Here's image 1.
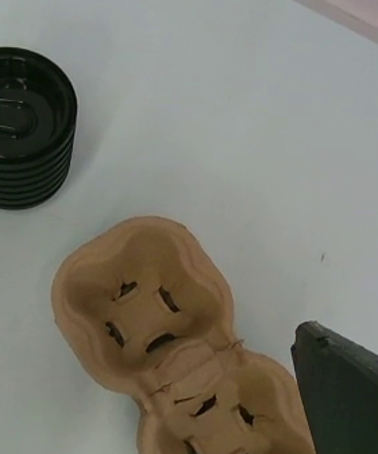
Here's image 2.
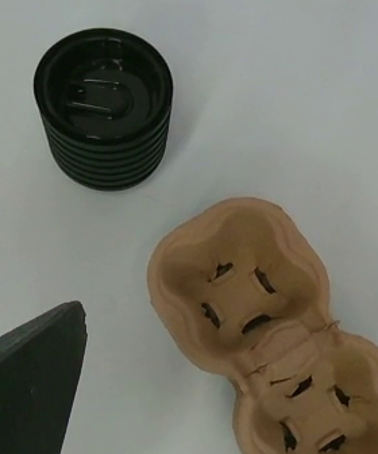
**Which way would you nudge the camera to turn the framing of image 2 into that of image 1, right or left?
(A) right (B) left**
A

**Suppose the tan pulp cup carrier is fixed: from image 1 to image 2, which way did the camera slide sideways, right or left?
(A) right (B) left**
B

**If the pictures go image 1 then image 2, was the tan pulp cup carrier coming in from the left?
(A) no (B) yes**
B

